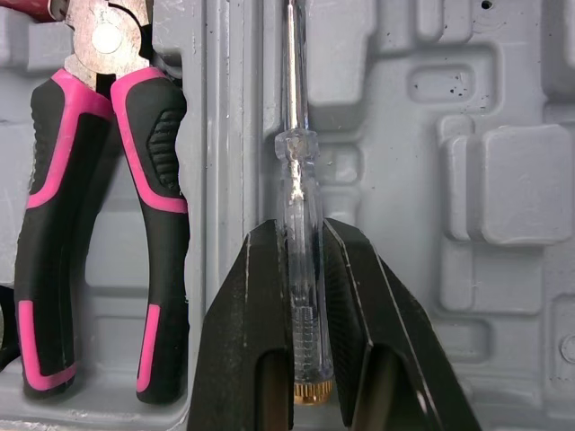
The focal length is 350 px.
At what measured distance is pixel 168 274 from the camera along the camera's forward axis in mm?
104

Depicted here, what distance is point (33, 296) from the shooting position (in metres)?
0.109

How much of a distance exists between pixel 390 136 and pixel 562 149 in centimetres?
4.3

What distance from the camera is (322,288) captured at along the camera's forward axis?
0.098 meters

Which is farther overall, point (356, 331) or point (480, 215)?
point (480, 215)

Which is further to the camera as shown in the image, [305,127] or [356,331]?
[305,127]

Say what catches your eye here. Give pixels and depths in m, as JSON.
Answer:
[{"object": "screwdriver", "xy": [295, 180], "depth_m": 0.101}]

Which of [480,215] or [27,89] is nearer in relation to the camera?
[480,215]

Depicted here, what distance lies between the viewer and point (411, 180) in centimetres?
10.5

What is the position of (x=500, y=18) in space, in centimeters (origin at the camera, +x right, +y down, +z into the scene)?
(6.0, -5.5, 9.7)

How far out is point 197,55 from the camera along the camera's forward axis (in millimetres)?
101

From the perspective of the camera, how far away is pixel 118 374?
120mm

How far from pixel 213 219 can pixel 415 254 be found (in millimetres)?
60

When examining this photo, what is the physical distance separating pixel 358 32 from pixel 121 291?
110 millimetres

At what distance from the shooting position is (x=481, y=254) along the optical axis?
0.328 feet

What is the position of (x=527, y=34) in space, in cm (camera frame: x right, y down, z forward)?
(6.7, -5.1, 9.6)

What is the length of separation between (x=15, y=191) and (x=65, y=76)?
53mm

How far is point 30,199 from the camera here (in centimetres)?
10.9
